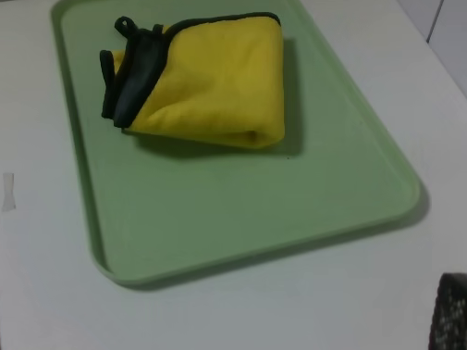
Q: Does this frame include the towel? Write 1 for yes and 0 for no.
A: 1
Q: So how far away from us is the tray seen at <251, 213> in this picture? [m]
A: Depth: 0.459 m.
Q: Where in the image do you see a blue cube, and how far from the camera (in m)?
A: I don't see any blue cube in this image.
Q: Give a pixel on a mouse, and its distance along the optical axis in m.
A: This photo doesn't show any mouse.
